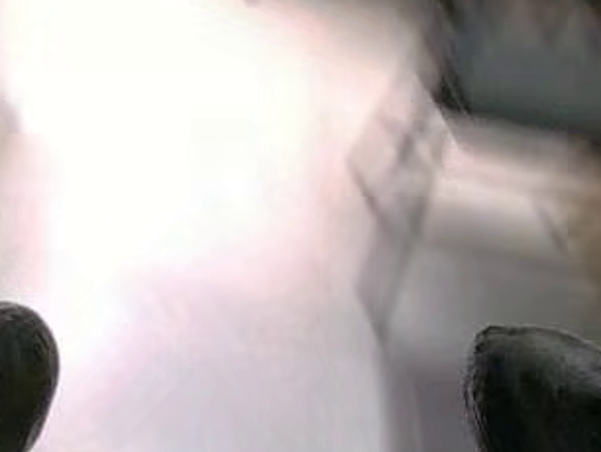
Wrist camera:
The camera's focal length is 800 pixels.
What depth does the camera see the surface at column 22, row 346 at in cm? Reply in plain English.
About 9.2 cm.
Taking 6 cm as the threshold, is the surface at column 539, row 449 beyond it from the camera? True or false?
True
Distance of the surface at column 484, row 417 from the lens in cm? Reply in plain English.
The depth is 10.0 cm.
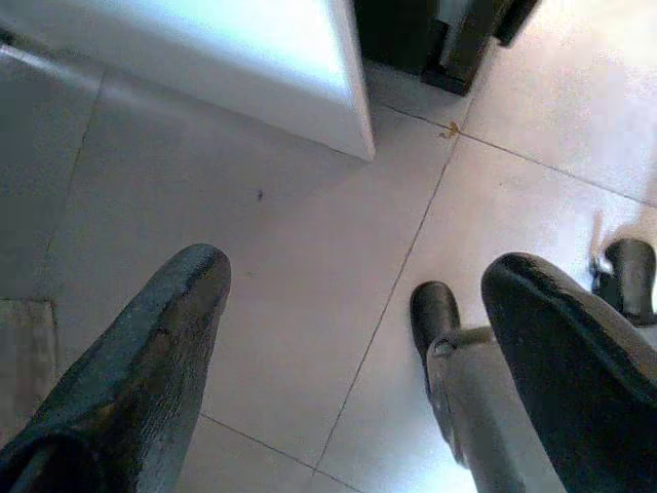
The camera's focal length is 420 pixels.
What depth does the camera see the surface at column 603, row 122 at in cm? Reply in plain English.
About 59.2 cm.
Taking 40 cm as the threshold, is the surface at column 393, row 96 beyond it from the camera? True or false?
True
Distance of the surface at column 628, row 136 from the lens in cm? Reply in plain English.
The depth is 58.7 cm.
